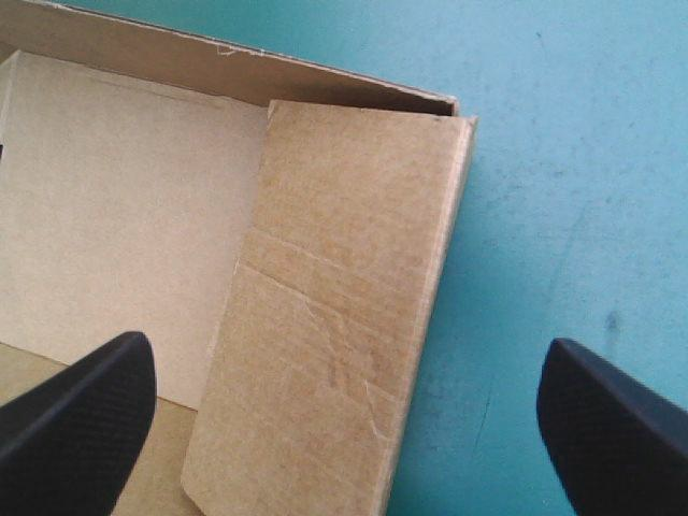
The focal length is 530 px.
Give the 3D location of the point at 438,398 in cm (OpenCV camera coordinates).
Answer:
(4.9, 8.5, 27.4)

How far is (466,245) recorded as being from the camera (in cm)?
27.0

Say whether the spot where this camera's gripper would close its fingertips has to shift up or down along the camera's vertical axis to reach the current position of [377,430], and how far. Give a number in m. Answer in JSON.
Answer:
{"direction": "down", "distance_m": 0.034}

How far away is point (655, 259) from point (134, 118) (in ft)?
0.927

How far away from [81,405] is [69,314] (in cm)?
25.6

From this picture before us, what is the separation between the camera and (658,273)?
0.822 ft

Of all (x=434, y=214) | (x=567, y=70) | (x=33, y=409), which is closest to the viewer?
(x=33, y=409)

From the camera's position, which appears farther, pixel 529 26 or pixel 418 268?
pixel 529 26

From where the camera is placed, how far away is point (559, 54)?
0.259 metres

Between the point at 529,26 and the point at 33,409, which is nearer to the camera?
the point at 33,409

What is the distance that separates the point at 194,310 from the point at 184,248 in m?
0.035

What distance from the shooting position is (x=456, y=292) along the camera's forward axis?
271 millimetres

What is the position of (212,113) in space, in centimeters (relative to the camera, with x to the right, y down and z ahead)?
(-7.3, -6.7, 29.7)

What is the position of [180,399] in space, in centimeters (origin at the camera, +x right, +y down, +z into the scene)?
(-9.2, 9.4, 30.3)

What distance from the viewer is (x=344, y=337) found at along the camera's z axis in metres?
0.193

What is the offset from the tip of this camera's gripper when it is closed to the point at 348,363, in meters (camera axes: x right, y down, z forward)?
(0.001, 0.015, 0.068)

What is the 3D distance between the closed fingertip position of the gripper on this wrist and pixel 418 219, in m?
0.069

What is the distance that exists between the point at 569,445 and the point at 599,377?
0.060 ft

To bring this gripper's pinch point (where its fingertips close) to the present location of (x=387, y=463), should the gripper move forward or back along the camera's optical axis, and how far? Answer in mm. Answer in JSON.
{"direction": "forward", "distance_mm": 53}

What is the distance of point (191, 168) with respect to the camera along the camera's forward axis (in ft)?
0.986

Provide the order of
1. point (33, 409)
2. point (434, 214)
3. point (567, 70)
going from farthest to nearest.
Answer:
point (567, 70), point (434, 214), point (33, 409)

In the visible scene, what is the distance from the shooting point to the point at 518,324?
26.5 cm

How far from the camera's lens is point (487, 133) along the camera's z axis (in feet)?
0.876

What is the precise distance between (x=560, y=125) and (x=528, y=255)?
65 mm

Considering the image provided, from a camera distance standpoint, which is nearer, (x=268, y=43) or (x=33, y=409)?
(x=33, y=409)

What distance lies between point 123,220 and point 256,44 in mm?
126

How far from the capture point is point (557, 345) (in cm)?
11.5
